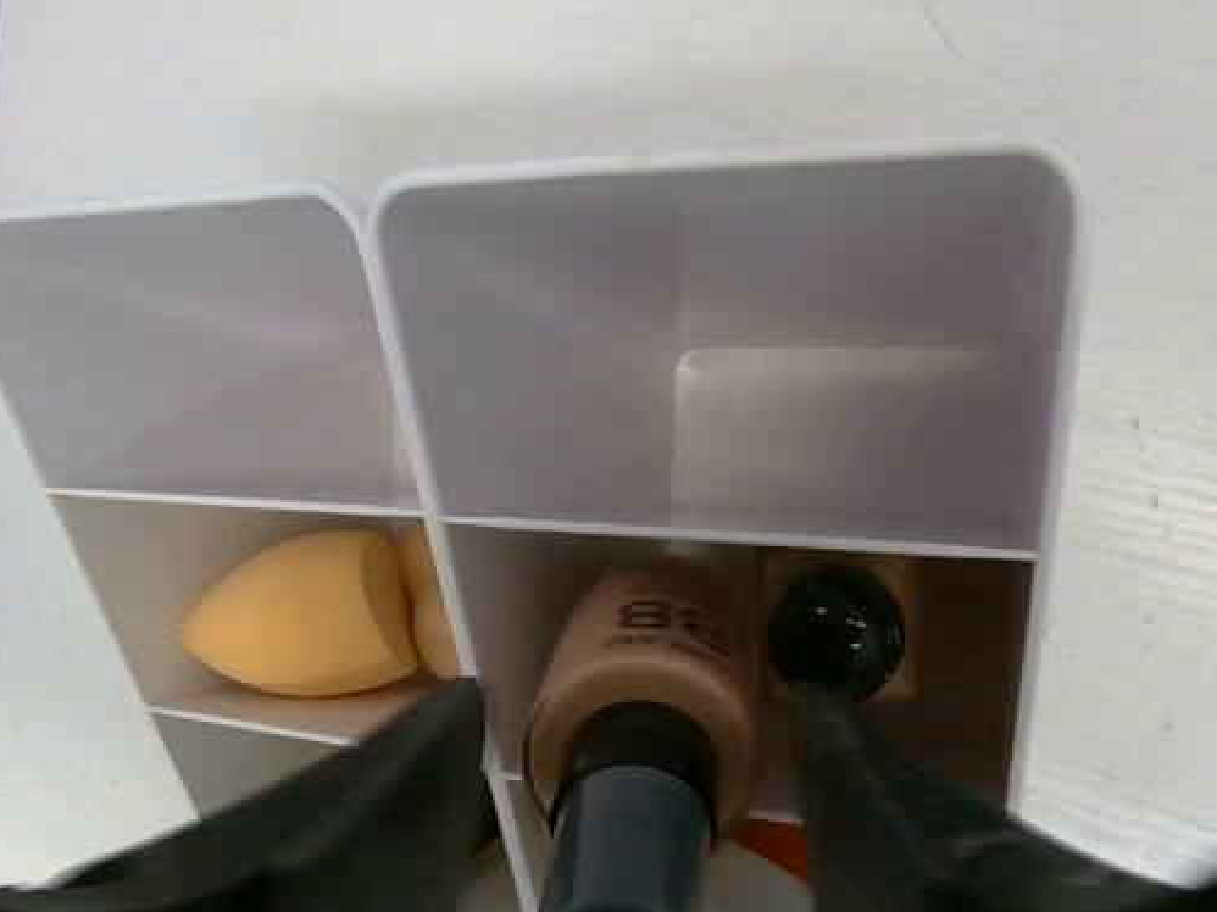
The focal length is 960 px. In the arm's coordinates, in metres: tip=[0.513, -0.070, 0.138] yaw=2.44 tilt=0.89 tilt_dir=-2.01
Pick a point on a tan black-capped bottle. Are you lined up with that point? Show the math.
Tan black-capped bottle: pixel (637, 735)
Spot straight below the gripper: (637, 702)
Gap right in the picture ≈ 0.007 m
Gap up in the picture ≈ -0.002 m
Picture right, in the arm's axes = (cos(yaw), sin(yaw)) = (cos(2.44), sin(2.44)) = (-0.764, 0.645)
Picture up, in the arm's axes = (-sin(yaw), cos(yaw)) = (-0.645, -0.764)
Move = gap right × picture right + gap up × picture up = 0.007 × (-0.764, 0.645) + (-0.002) × (-0.645, -0.764) = (-0.004, 0.006) m
Target = tip + move = (0.513, -0.070) + (-0.004, 0.006) = (0.509, -0.064) m
Distance to move = √((-0.004)² + 0.006²) = 0.007 m
Lined up (within 0.02 m)? 0.007 < 0.02, so yes
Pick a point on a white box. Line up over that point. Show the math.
White box: pixel (715, 269)
Spot straight below the gripper: (637, 702)
Gap right in the picture ≈ 0.005 m
Gap up in the picture ≈ 0.075 m
Picture right, in the arm's axes = (cos(yaw), sin(yaw)) = (cos(2.44), sin(2.44)) = (-0.764, 0.645)
Picture up, in the arm's axes = (-sin(yaw), cos(yaw)) = (-0.645, -0.764)
Move = gap right × picture right + gap up × picture up = 0.005 × (-0.764, 0.645) + 0.075 × (-0.645, -0.764) = (-0.052, -0.054) m
Target = tip + move = (0.513, -0.070) + (-0.052, -0.054) = (0.461, -0.124) m
Distance to move = √((-0.052)² + (-0.054)²) = 0.075 m
Lined up to begin with (within 0.02 m)? 0.075 ≥ 0.02, so no
